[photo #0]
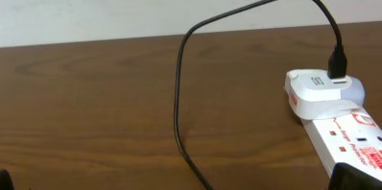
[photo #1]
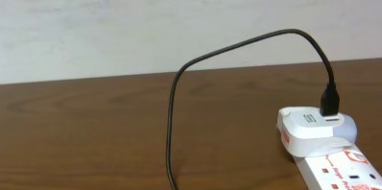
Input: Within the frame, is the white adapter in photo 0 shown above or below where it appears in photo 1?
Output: above
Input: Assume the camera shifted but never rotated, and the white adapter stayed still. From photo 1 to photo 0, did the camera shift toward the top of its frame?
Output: no
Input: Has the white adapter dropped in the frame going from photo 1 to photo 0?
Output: no
